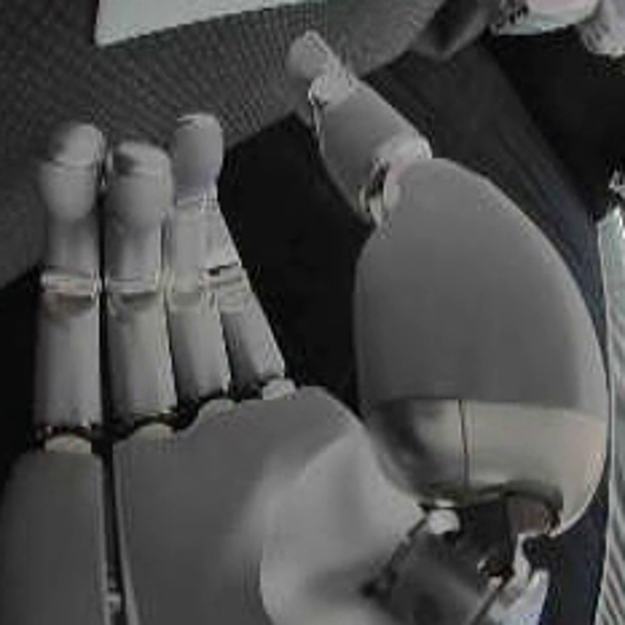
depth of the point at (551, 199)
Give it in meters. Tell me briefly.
It's roughly 2.20 meters from the lens.

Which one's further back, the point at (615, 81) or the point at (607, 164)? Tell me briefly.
The point at (607, 164) is further.

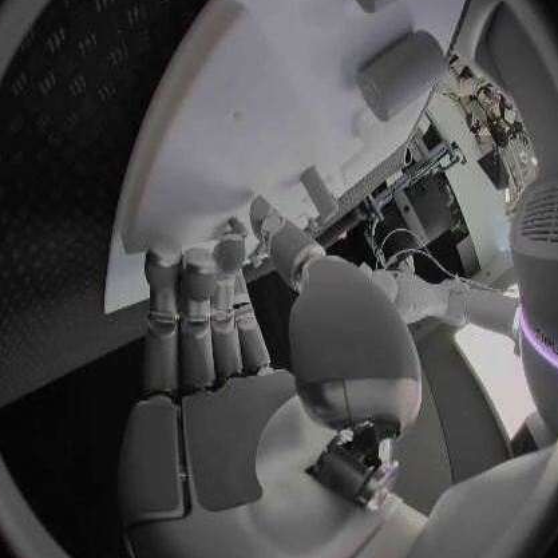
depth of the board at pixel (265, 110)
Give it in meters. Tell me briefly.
It's roughly 0.07 meters from the lens.

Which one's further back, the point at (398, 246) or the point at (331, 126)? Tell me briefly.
The point at (398, 246) is further.

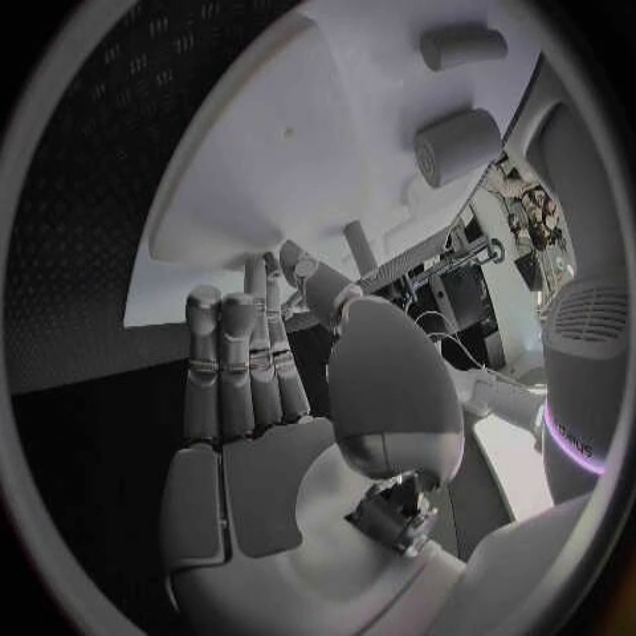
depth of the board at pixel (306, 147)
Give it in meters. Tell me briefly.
It's roughly 0.06 meters from the lens.

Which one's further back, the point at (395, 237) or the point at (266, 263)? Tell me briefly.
The point at (395, 237) is further.

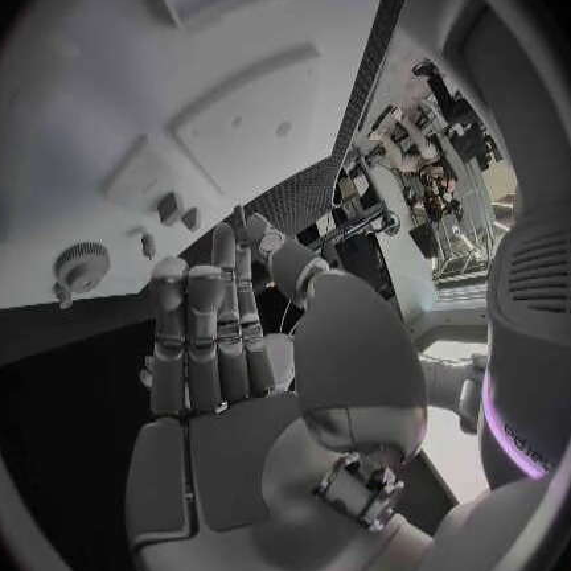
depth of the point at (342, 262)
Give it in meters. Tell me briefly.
It's roughly 0.99 meters from the lens.

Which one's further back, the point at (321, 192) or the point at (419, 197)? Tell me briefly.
The point at (419, 197) is further.

